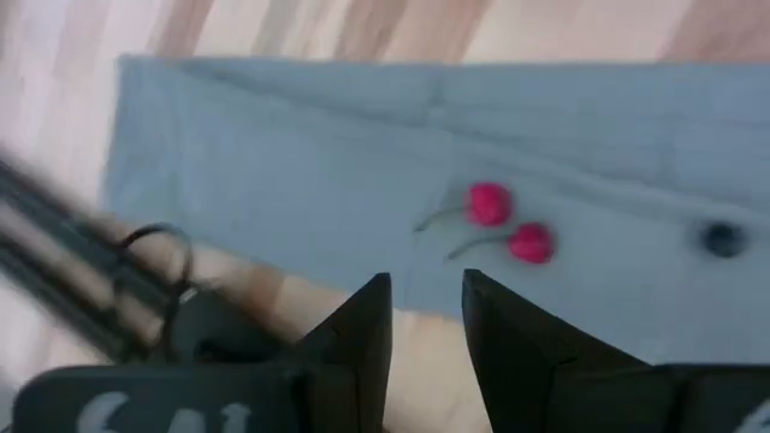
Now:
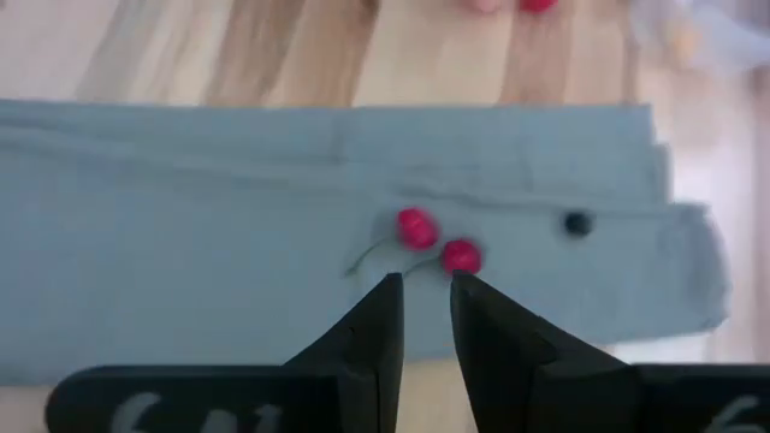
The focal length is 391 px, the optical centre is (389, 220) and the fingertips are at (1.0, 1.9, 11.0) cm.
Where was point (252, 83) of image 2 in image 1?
[373, 35]
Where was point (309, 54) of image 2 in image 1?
[430, 5]
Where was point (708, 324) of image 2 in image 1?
out of view
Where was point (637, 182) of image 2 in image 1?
out of view
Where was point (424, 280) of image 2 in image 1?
[488, 256]
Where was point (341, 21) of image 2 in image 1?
out of view
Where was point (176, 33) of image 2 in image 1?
out of view
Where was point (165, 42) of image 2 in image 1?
[310, 2]
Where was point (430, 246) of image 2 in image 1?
[497, 225]
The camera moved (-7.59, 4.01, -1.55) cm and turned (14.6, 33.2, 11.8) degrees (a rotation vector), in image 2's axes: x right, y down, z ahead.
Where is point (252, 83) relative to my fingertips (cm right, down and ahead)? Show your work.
In image 1: (373, 35)
Lens distortion: small
With the camera's turn undone = (373, 35) rotated by (-14.6, -33.2, -11.8) degrees = (87, 153)
Shift in x = 87 − 252 = -165 px
Pixels from centre = 87 − 389 = -302 px
Depth = (focal length × move right − pixels from centre × move ahead) ÷ shift = (391 × (-7.59) − (-302) × (-1.55)) ÷ (-165) = (-2967.69 − 468.1) ÷ (-165) = -3435.79 ÷ (-165) = 20.8 cm
Right of the camera = (x − centre x) × depth ÷ focal length = (252 − 389) × 20.8 ÷ 391 = -7.3 cm
Down from the camera = (y − centre y) × depth ÷ focal length = (83 − 220) × 20.8 ÷ 391 = -7.3 cm
Offset = (right, down, depth) − fingertips = (-7.3, -7.3, 20.8) − (1.0, 1.9, 11.0) = (-8.3, -9.2, 9.8) cm
If I closed now, would that point be between the fingertips? no
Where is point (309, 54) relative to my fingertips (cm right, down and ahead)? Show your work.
In image 1: (430, 5)
Lens distortion: small
With the camera's turn undone = (430, 5) rotated by (-14.6, -33.2, -11.8) degrees = (158, 123)
Shift in x = 158 − 309 = -151 px
Pixels from centre = 158 − 389 = -231 px
Depth = (focal length × move right − pixels from centre × move ahead) ÷ shift = (391 × (-7.59) − (-231) × (-1.55)) ÷ (-151) = (-2967.69 − 358.05) ÷ (-151) = -3325.74 ÷ (-151) = 22.0 cm
Right of the camera = (x − centre x) × depth ÷ focal length = (309 − 389) × 22.0 ÷ 391 = -4.5 cm
Down from the camera = (y − centre y) × depth ÷ focal length = (54 − 220) × 22.0 ÷ 391 = -9.3 cm
Offset = (right, down, depth) − fingertips = (-4.5, -9.3, 22.0) − (1.0, 1.9, 11.0) = (-5.5, -11.2, 11.0) cm
If I closed now, would that point be between the fingertips? no
